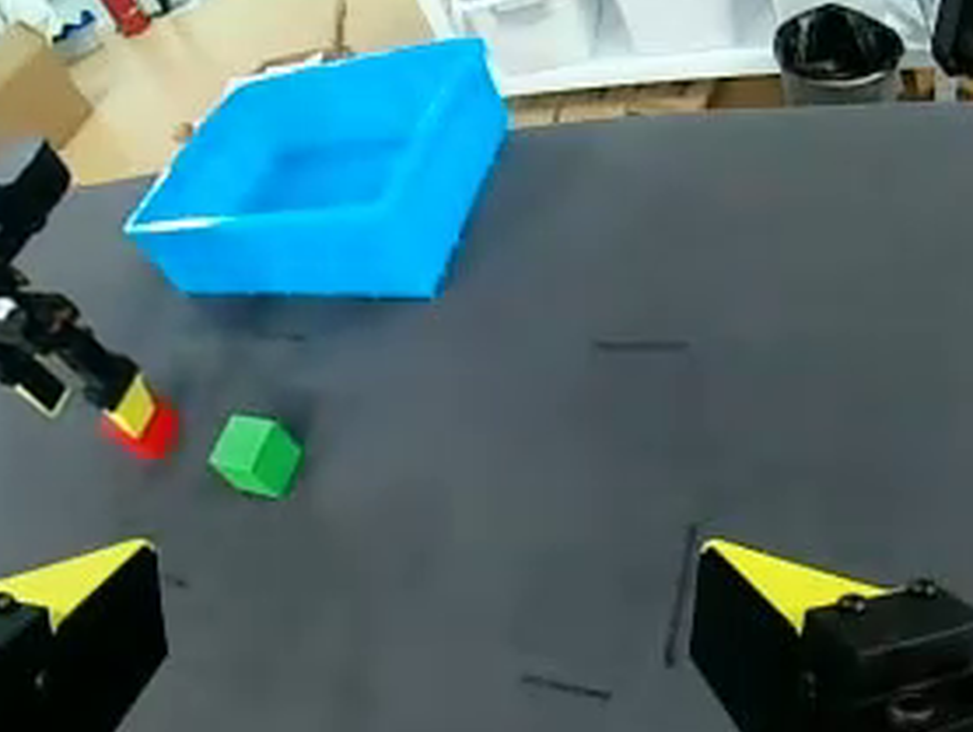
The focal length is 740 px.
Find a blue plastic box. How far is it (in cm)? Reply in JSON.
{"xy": [334, 176], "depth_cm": 54.7}
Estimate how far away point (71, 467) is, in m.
0.44
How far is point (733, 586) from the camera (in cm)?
9.6
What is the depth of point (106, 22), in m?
4.06
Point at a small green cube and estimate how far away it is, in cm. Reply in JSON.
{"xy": [257, 457], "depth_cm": 34.7}
